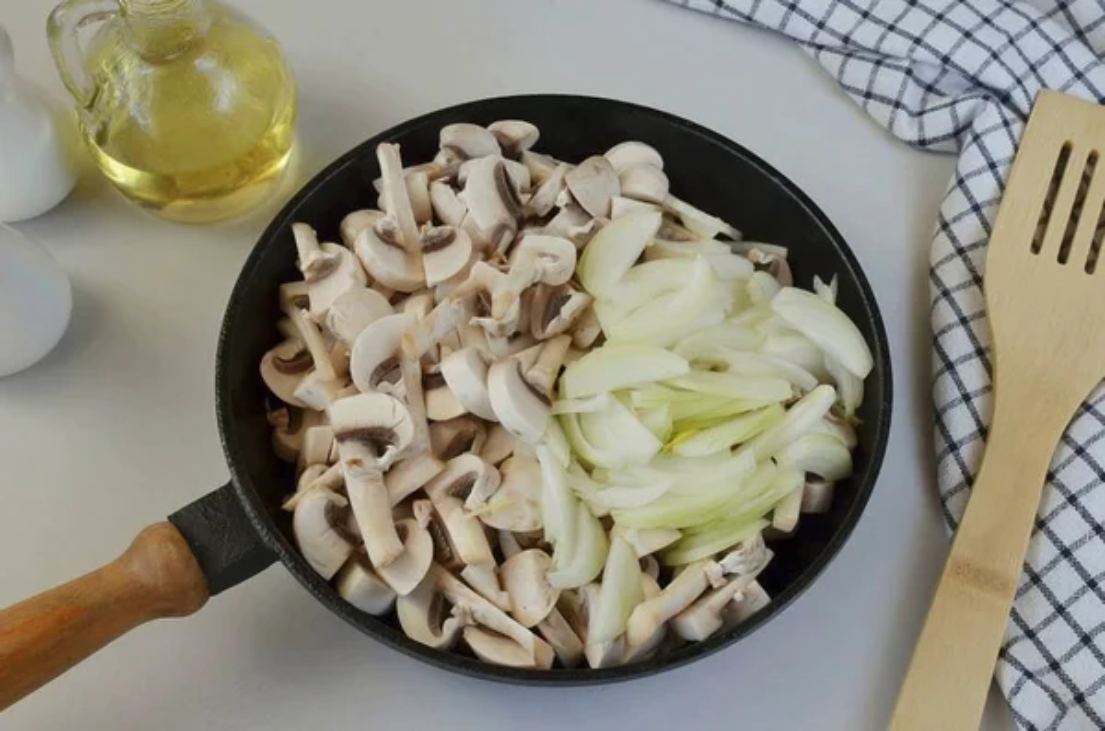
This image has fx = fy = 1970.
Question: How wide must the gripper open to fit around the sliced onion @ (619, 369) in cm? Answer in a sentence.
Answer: The sliced onion @ (619, 369) is approximately 1.6 centimetres in width.

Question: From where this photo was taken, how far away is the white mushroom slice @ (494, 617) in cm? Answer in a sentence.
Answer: Along the camera's viewing axis, the white mushroom slice @ (494, 617) is 73.5 centimetres out.

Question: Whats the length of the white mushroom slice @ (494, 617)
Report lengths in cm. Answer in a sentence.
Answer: The real-world length of the white mushroom slice @ (494, 617) comes to approximately 5.7 centimetres.

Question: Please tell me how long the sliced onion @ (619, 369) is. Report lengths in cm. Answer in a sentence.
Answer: Measured along its longest side, the sliced onion @ (619, 369) is about 4.8 centimetres.

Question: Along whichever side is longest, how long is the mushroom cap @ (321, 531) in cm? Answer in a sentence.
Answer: At full length, the mushroom cap @ (321, 531) measures close to 3.3 centimetres.

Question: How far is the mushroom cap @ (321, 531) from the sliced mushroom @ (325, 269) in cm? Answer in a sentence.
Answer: The segment joining the mushroom cap @ (321, 531) and the sliced mushroom @ (325, 269) has a length of 11.1 centimetres.

